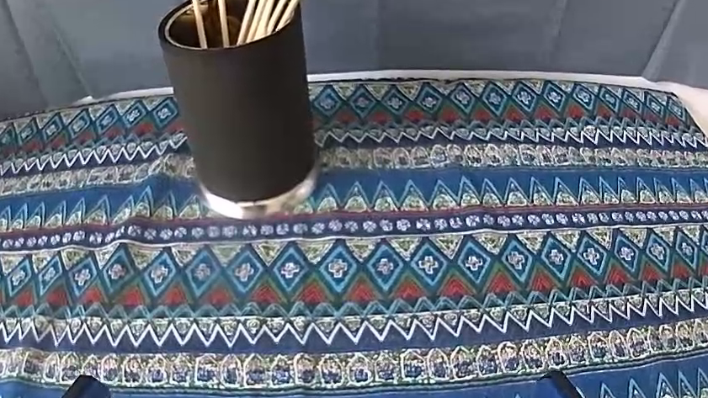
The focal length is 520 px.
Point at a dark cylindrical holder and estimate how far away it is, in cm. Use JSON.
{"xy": [242, 98], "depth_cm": 36.0}
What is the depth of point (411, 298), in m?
0.39
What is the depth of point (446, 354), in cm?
35.6
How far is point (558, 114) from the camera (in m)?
0.51
